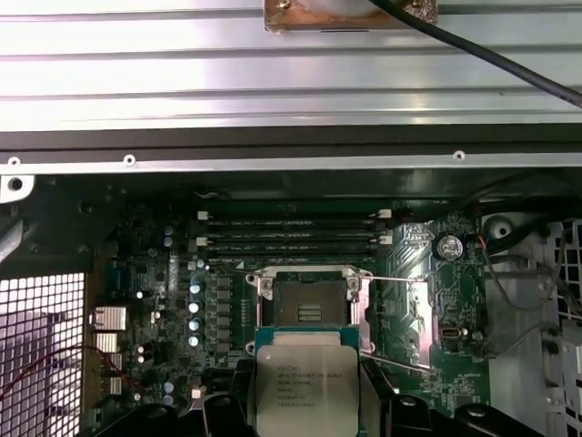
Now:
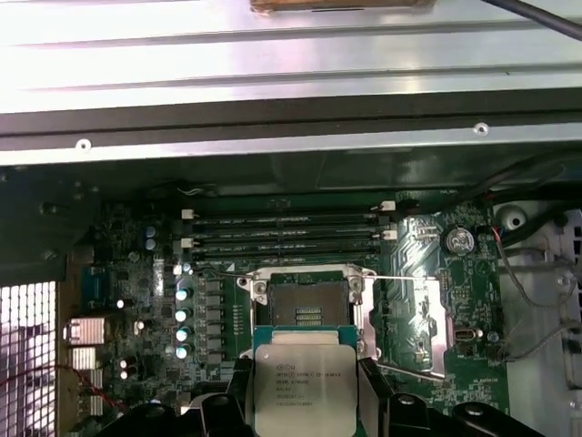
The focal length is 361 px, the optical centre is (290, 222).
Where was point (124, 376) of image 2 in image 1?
[141, 360]
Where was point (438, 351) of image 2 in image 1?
[425, 346]
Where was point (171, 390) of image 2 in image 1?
[182, 374]
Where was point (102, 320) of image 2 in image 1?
[123, 308]
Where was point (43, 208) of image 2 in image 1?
[81, 207]
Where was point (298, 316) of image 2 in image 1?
[300, 311]
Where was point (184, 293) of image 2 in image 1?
[197, 287]
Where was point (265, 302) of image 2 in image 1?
[270, 297]
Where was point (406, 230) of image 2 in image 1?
[401, 236]
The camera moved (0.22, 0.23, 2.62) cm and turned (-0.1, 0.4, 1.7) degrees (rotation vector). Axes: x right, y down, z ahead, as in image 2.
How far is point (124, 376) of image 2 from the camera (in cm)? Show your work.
Match in image 1: (141, 360)
Lens distortion: small
Corrected for the turn = (141, 360) rotated by (0.1, -0.4, -1.7) degrees = (142, 364)
Disparity in x = 142 - 124 = 18 px
Pixels from centre = 142 - 290 = -148 px
Depth = (focal length · move right - pixels from centre · move ahead) / disparity = (361 · 0.22 - (-148) · 2.62) / 18 = (79.42 - (-387.76)) / 18 = 467.18 / 18 = 26.0 cm
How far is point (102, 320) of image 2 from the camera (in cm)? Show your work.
Match in image 1: (123, 308)
Lens distortion: small
Corrected for the turn = (123, 308) rotated by (0.1, -0.4, -1.7) degrees = (123, 313)
Disparity in x = 123 - 102 = 21 px
Pixels from centre = 123 - 290 = -167 px
Depth = (focal length · move right - pixels from centre · move ahead) / disparity = (361 · 0.22 - (-167) · 2.62) / 21 = (79.42 - (-437.54)) / 21 = 516.96 / 21 = 24.6 cm
